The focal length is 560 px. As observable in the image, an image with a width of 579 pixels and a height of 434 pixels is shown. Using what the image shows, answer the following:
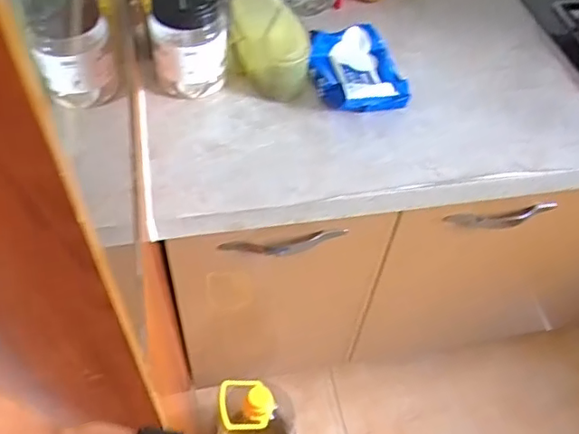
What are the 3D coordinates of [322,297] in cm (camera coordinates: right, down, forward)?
(7.6, 18.7, 129.7)

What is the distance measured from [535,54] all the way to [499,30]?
76mm

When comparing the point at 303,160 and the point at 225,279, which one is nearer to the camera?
the point at 303,160

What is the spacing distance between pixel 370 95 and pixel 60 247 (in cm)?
62.5

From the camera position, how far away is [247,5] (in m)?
0.902

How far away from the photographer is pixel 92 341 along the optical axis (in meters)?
0.410

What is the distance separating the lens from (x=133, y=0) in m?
0.910

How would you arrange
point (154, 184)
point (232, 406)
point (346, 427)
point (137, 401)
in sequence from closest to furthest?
1. point (137, 401)
2. point (154, 184)
3. point (232, 406)
4. point (346, 427)

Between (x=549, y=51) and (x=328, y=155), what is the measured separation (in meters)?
0.505

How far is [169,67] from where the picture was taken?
2.717 ft

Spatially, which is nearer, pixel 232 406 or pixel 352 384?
pixel 232 406

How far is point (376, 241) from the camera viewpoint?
125.1 cm

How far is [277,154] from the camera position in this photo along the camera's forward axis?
0.809 meters

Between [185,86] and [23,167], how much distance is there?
0.640 m

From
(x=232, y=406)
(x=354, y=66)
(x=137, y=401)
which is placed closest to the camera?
(x=137, y=401)

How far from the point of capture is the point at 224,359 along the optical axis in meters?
1.248

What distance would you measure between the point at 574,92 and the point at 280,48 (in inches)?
19.78

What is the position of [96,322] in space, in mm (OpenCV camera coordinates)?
(-135, 73, 392)

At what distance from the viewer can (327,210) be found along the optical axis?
30.90 inches

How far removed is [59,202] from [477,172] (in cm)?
67.8

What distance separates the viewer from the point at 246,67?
90.6cm

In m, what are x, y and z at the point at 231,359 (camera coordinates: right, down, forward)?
(-0.130, 0.318, 1.254)

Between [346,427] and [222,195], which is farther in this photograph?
[346,427]
